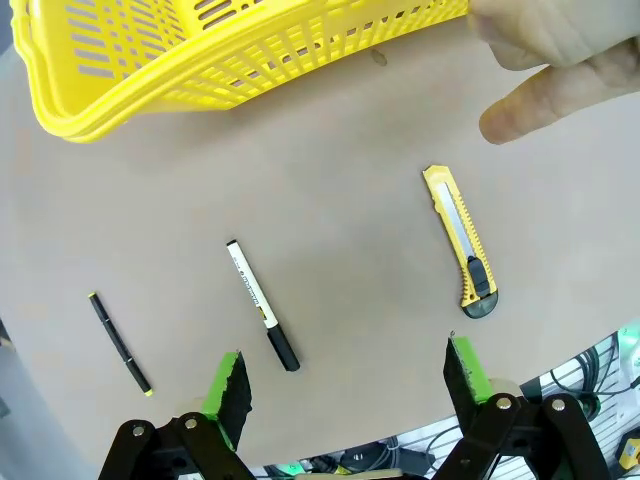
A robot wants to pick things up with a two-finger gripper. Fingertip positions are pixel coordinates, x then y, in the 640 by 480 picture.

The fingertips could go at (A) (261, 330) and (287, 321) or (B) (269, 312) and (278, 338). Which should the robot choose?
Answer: A

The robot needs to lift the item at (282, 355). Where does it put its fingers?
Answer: [[251, 312], [280, 300]]

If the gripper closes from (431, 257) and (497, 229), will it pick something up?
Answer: Yes

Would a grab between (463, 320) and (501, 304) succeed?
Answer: No

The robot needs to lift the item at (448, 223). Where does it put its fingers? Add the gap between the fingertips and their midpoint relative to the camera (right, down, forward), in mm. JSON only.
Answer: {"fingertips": [[440, 251], [488, 233]], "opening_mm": 48, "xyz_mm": [130, -2, 304]}

